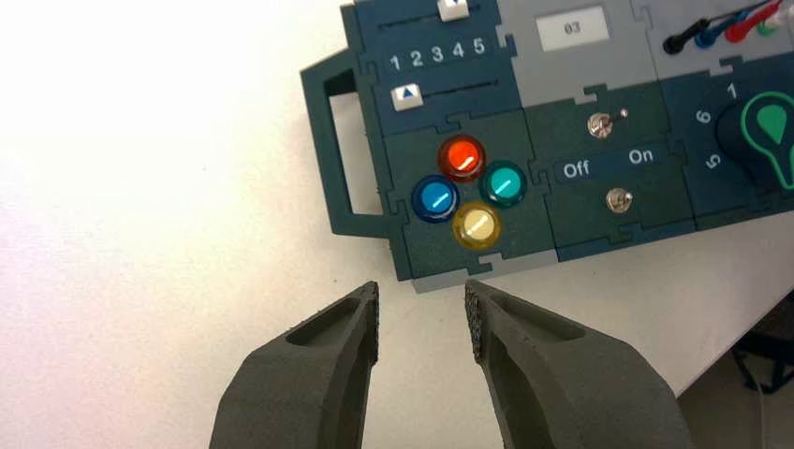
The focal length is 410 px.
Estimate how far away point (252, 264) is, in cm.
36.7
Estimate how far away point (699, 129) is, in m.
0.28
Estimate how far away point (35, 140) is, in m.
0.37
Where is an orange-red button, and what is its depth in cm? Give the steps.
Pixel: (462, 154)
Opposite edges: (438, 158), (484, 158)
Apparent size = 484 - 438 = 46 px
Real size ≈ 3.1 cm
Depth = focal length * real size / apparent size = 410 * 3.1 / 46 = 27.6 cm
